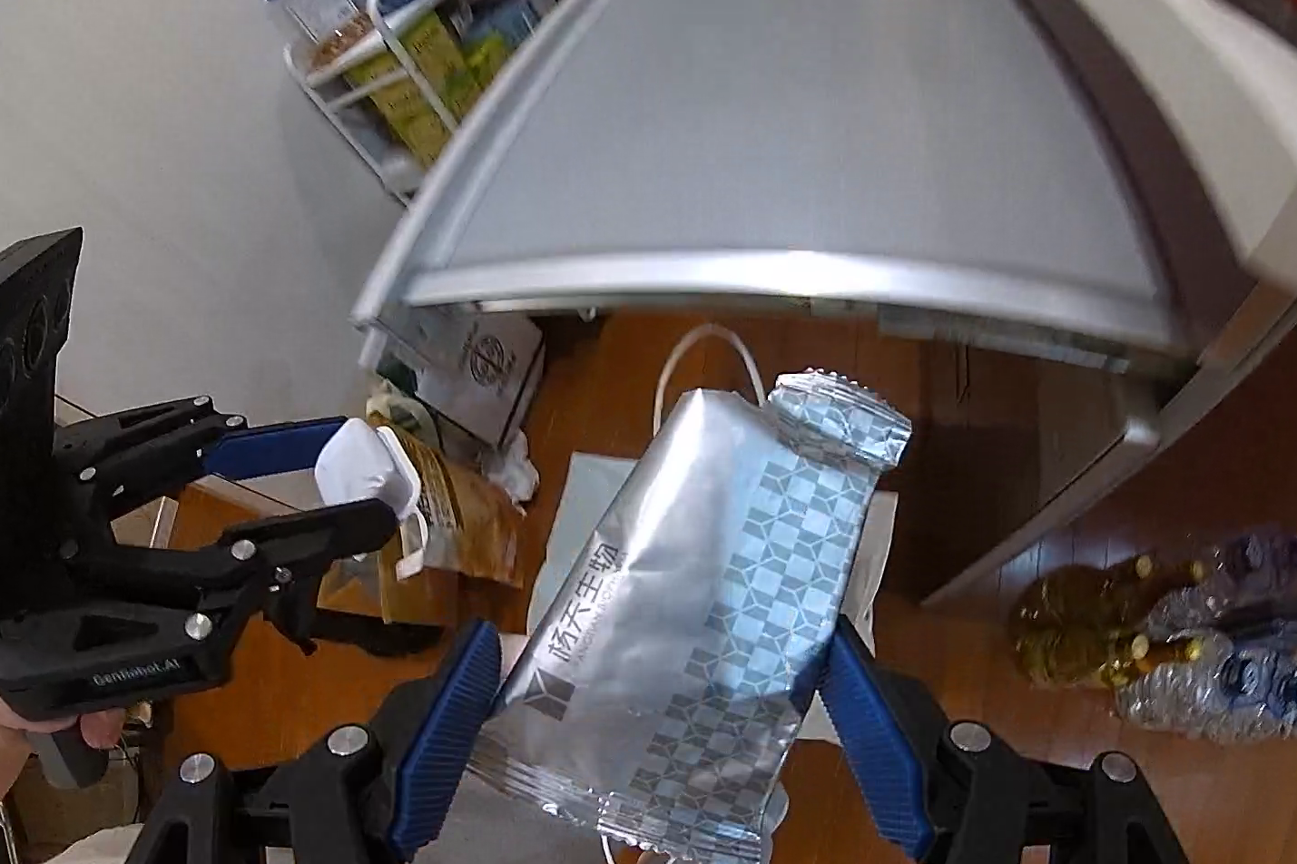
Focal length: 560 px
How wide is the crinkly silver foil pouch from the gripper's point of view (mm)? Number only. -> 54
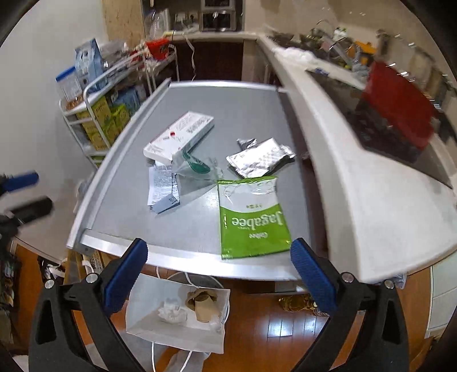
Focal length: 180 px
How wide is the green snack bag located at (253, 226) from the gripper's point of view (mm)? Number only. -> 87
